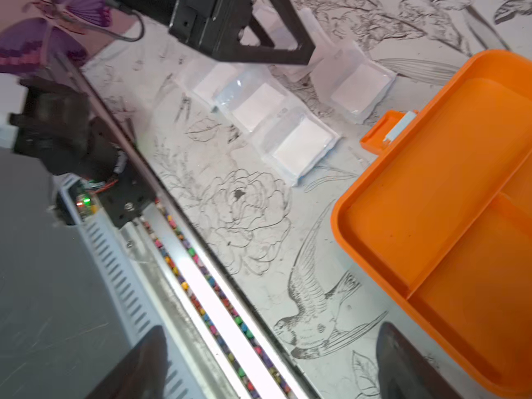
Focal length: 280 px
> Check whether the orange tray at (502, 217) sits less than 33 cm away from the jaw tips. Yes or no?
yes
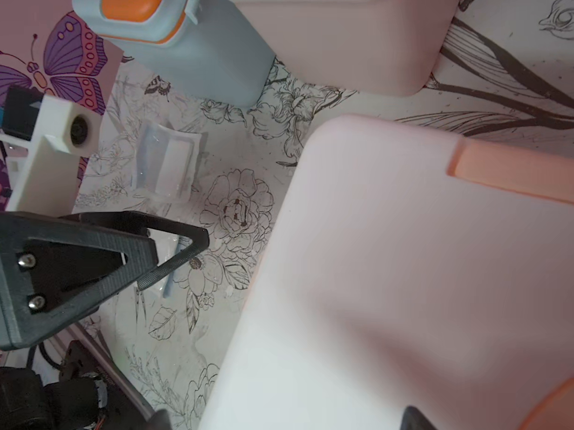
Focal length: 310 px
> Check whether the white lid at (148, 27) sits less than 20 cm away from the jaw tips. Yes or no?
no
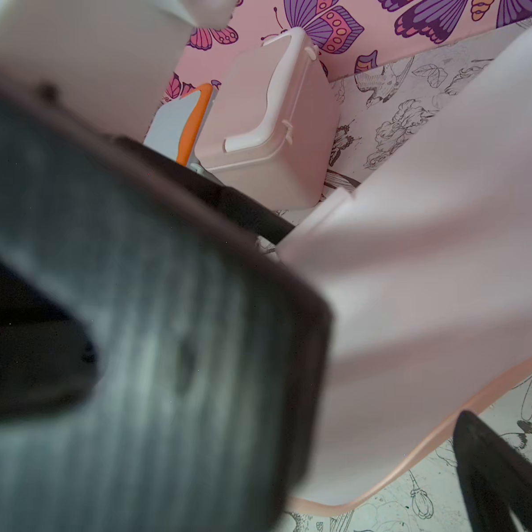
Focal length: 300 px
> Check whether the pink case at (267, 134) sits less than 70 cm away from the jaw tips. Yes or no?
yes
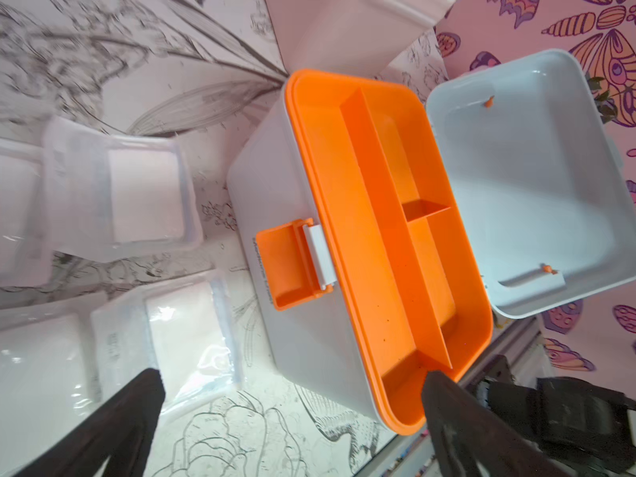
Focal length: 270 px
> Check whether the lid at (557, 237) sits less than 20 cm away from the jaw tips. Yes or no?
no
